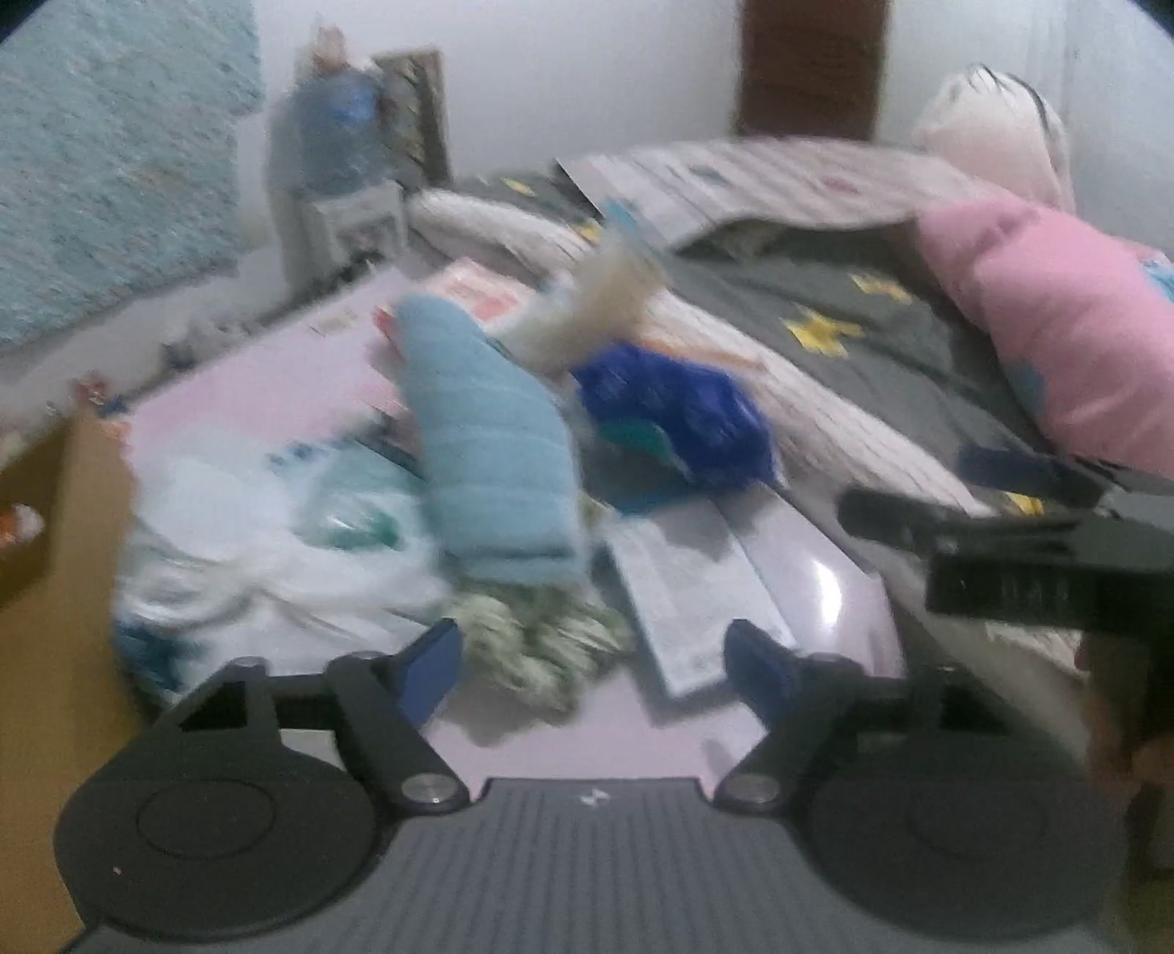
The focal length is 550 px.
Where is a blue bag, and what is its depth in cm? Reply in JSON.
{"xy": [676, 412], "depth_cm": 29.5}
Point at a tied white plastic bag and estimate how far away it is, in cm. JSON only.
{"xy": [272, 544], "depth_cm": 20.8}
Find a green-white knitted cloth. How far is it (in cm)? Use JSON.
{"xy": [536, 639], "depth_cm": 25.5}
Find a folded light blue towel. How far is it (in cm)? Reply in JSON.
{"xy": [492, 456], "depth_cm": 26.3}
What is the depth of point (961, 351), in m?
0.43
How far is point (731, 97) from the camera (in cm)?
211.1
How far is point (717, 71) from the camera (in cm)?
194.5
